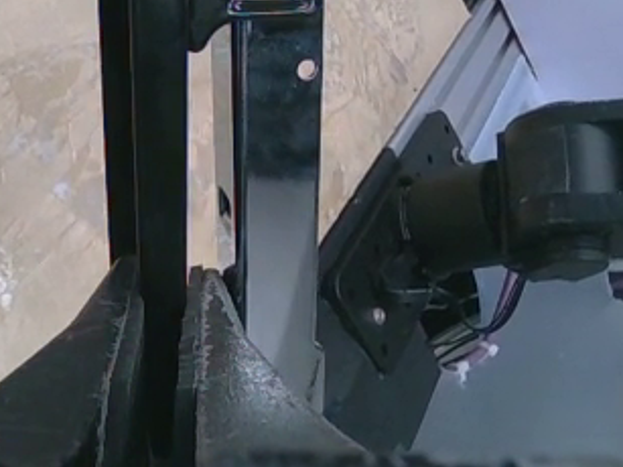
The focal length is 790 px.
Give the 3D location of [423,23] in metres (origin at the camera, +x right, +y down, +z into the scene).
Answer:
(0.084, -0.160, 0.605)

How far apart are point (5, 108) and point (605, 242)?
0.956 ft

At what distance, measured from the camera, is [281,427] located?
79 millimetres

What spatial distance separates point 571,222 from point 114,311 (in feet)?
1.075

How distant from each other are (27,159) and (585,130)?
273mm

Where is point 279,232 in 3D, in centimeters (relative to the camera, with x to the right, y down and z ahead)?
(-0.6, 0.0, 13.2)

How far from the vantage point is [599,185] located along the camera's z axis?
0.403 metres

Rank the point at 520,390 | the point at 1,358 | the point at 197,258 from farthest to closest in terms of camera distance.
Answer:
the point at 520,390
the point at 197,258
the point at 1,358

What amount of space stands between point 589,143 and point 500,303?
0.190m

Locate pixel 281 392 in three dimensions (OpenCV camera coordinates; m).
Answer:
(-0.004, 0.017, 0.089)

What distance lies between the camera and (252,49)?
11.2cm

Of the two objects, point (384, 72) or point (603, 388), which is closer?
point (384, 72)

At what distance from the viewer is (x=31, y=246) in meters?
0.302

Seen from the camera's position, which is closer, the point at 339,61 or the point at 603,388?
the point at 339,61

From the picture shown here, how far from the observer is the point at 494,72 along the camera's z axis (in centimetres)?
67.7

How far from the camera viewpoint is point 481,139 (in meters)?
0.635

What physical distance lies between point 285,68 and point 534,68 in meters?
0.667

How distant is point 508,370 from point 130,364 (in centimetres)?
51.7

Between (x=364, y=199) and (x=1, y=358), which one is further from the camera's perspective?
(x=364, y=199)

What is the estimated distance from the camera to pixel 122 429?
3.89 inches

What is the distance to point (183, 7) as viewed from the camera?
0.101m

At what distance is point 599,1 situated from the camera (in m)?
0.675

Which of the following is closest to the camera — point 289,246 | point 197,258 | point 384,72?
point 289,246
